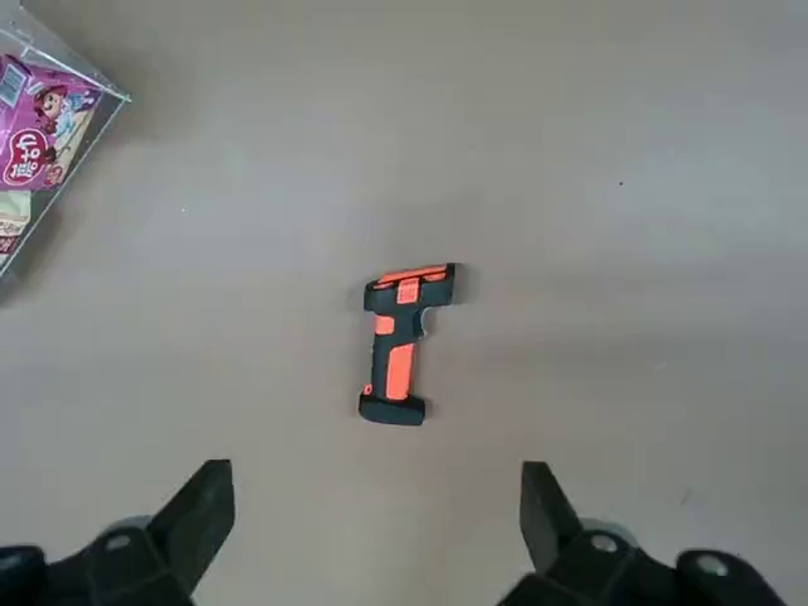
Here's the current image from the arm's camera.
Q: Is the orange-and-black scanner located at (400, 341) still farther away than 60 cm along the line the tool tip is pointing? Return a boolean.
A: False
